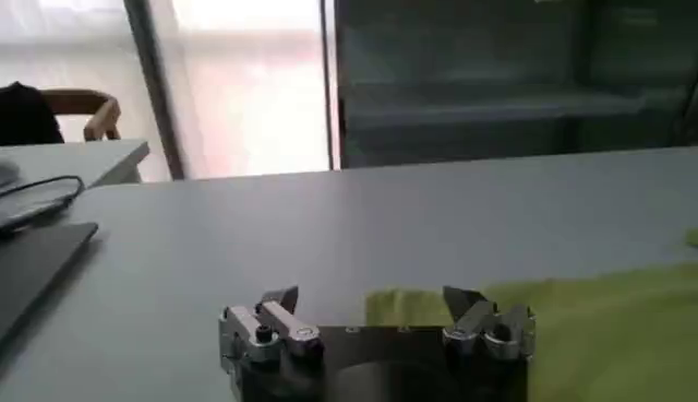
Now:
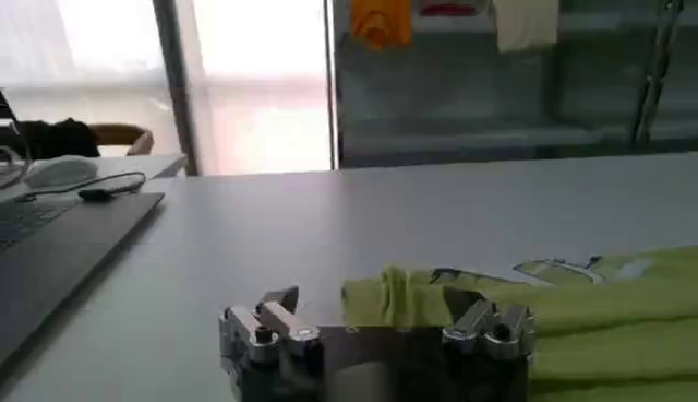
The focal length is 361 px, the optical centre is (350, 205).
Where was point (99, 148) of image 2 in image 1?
[57, 117]
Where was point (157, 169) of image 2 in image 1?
[102, 168]
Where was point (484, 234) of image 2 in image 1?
[612, 321]
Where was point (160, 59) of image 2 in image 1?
[123, 8]
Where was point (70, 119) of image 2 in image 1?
[18, 84]
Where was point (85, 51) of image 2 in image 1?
out of view
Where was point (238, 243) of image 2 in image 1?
[201, 344]
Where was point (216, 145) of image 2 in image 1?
[196, 113]
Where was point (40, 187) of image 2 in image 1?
out of view
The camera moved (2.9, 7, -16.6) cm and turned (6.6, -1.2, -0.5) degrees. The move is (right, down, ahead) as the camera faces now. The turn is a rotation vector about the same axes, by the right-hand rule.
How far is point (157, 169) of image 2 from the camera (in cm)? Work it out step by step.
In image 1: (102, 168)
Lens distortion: small
With the camera's turn undone = (102, 168) rotated by (-6.6, 1.2, 0.5) degrees = (114, 208)
Disparity in x = 114 - 157 = -43 px
Pixels from centre = 114 - 350 = -236 px
Depth = (focal length * move right - pixels from centre * move ahead) / disparity = (361 * 2.9 - (-236) * (-16.6)) / (-43) = (1046.9 - 3917.6) / (-43) = -2870.7 / (-43) = 66.8 cm
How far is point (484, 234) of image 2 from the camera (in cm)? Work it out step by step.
In image 1: (612, 321)
Lens distortion: small
With the camera's turn undone = (612, 321) rotated by (-6.6, 1.2, 0.5) degrees = (635, 374)
Disparity in x = 635 - 484 = 151 px
Pixels from centre = 635 - 350 = 285 px
Depth = (focal length * move right - pixels from centre * move ahead) / disparity = (361 * 2.9 - 285 * (-16.6)) / 151 = (1046.9 - (-4731)) / 151 = 5777.9 / 151 = 38.3 cm
